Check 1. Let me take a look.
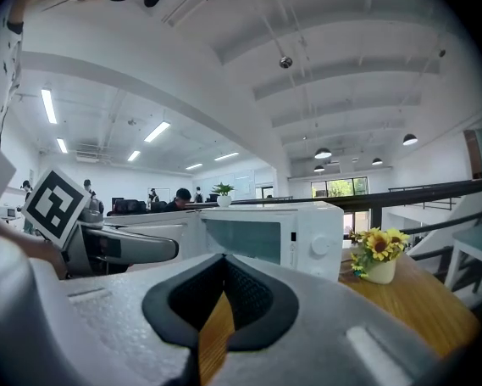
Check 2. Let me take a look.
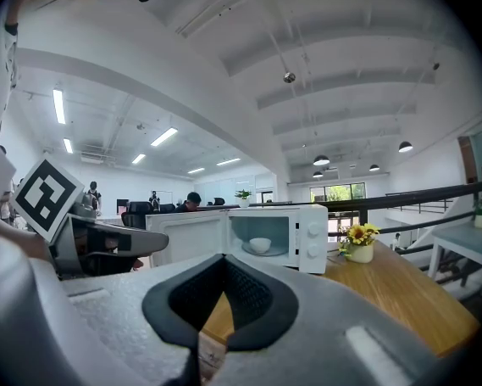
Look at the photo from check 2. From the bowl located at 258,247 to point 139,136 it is 500 centimeters.
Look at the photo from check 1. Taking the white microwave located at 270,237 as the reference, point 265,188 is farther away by 469 centimeters.
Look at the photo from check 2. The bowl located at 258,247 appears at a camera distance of 55 centimeters.
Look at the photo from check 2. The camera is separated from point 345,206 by 73 centimeters.
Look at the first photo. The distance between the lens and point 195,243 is 42 centimeters.
